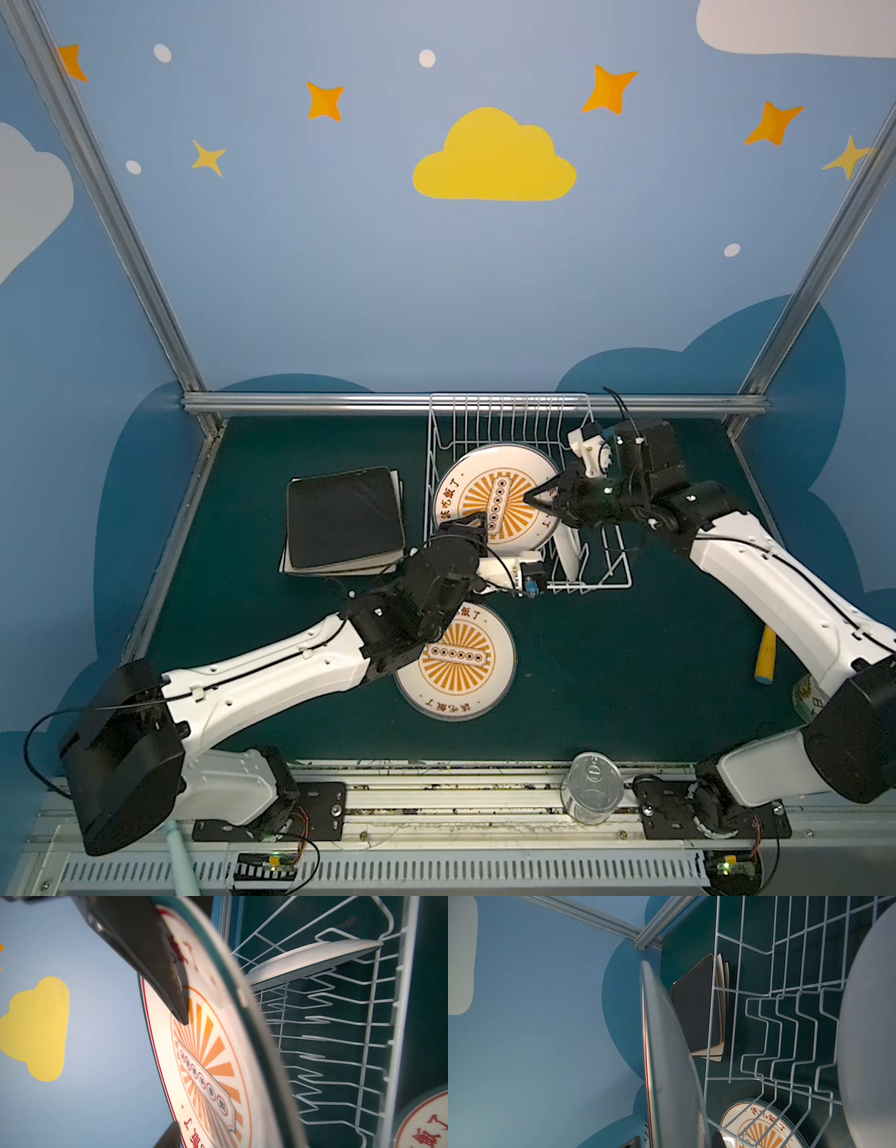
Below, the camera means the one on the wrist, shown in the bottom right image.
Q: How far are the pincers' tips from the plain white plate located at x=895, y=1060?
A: 11.2 cm
